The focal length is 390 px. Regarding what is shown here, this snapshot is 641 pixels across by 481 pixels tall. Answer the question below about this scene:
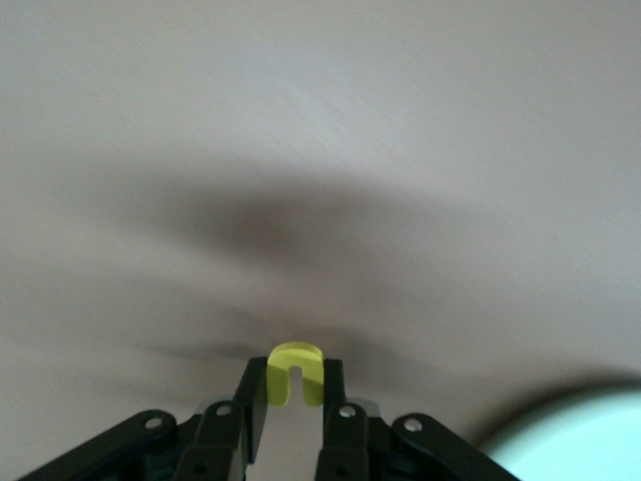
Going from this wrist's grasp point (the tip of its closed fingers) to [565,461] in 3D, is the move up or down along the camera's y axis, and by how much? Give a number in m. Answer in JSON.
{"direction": "down", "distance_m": 0.052}

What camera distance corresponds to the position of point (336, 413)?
0.377 feet

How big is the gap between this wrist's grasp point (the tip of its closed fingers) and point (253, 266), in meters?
0.055

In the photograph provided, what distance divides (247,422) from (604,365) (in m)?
0.180

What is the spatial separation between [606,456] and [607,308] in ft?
0.256

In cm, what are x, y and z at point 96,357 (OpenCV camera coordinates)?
(-10.9, 5.6, 18.6)

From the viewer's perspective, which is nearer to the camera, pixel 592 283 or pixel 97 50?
pixel 97 50

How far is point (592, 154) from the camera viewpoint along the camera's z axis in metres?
0.173

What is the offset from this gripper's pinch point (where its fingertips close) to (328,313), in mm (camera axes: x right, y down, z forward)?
(13, -26, 21)

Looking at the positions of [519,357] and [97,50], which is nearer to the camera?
[97,50]

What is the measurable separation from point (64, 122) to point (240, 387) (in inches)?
5.29

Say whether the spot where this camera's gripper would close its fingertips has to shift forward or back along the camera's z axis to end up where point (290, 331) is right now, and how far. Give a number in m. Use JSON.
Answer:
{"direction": "forward", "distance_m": 0.022}

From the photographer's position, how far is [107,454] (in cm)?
9.4

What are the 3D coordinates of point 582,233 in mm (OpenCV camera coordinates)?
(122, -4, 180)

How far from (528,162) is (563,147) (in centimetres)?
1.7

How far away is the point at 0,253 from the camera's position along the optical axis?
0.573ft

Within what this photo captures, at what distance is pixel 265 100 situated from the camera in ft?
0.542

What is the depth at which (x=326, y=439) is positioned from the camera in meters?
0.102

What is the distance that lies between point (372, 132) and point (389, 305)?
0.262 ft

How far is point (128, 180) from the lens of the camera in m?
0.170

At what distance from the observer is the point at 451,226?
0.178 metres

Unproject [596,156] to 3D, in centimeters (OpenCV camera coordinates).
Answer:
(12.3, -3.9, 17.3)

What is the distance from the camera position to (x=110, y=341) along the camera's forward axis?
0.184m

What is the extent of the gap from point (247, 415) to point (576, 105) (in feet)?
0.602

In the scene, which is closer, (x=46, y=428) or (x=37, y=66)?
(x=37, y=66)
